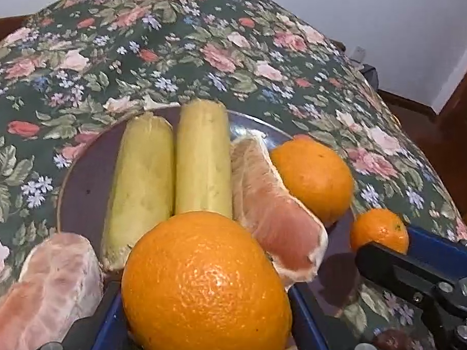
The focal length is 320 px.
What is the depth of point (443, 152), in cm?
162.2
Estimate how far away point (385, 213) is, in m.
0.142
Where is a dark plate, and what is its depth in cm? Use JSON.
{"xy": [85, 190], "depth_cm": 18.2}
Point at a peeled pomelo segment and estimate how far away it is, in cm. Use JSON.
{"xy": [291, 235], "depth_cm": 14.9}
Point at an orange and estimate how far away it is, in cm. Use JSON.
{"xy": [202, 293], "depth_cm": 8.5}
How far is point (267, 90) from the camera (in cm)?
34.1
